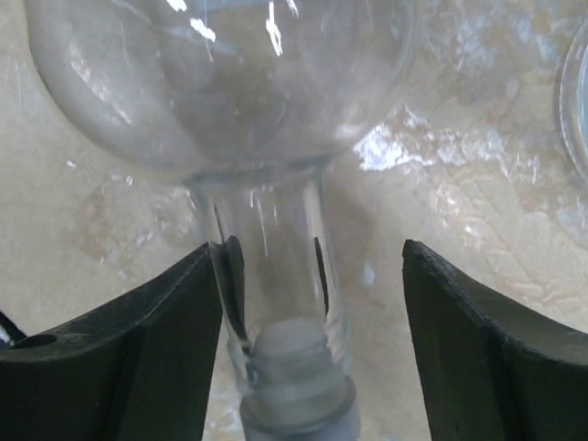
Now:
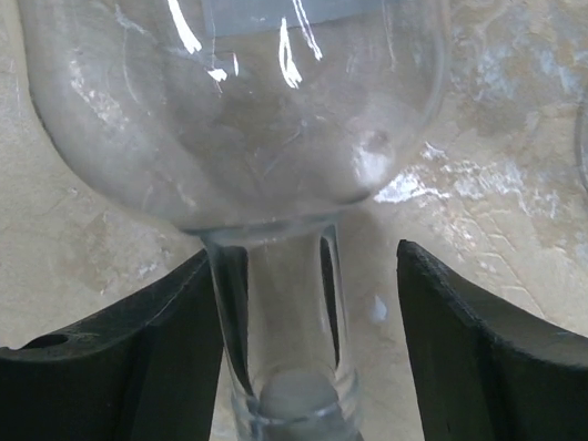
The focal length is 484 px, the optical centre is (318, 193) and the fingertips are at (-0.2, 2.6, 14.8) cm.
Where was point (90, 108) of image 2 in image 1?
[87, 86]
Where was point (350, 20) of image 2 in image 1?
out of view
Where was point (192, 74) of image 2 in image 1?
[184, 51]
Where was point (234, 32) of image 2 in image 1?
[222, 6]
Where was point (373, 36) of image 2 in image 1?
[353, 7]
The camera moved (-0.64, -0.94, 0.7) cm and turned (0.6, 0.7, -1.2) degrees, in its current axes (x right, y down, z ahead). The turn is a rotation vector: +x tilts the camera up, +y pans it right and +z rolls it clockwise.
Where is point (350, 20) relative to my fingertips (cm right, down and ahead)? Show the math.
Same point in image 1: out of view, so can't triangulate
Depth ≈ 14.7 cm
Right of the camera = (x − centre x) × depth / focal length = (350 − 318) × 14.7 / 484 = 1.0 cm
Down from the camera = (y − centre y) × depth / focal length = (20 − 193) × 14.7 / 484 = -5.3 cm
From the fingertips = (right, down, depth) − fingertips = (1.0, -5.3, 14.7) − (-0.2, 2.6, 14.8) = (1.2, -7.9, -0.1) cm
Between the fingers? no
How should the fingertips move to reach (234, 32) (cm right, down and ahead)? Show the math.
Same point in image 1: (222, 6)
Lens distortion: small
With the camera's turn undone = (222, 6) rotated by (-0.6, -0.7, 1.2) degrees = (220, 9)
Shift in y = 9 − 32 = -23 px
Pixels from centre = 9 − 193 = -184 px
Depth = (focal length × move down − pixels from centre × move ahead) / shift = (484 × (-0.94) − (-184) × 0.7) / (-23) = (-454.96 − (-128.8)) / (-23) = -326.16 / (-23) = 14.2 cm
Right of the camera = (x − centre x) × depth / focal length = (234 − 318) × 14.2 / 484 = -2.5 cm
Down from the camera = (y − centre y) × depth / focal length = (32 − 193) × 14.2 / 484 = -4.7 cm
From the fingertips = (right, down, depth) − fingertips = (-2.5, -4.7, 14.2) − (-0.2, 2.6, 14.8) = (-2.3, -7.3, -0.6) cm
Between the fingers? no
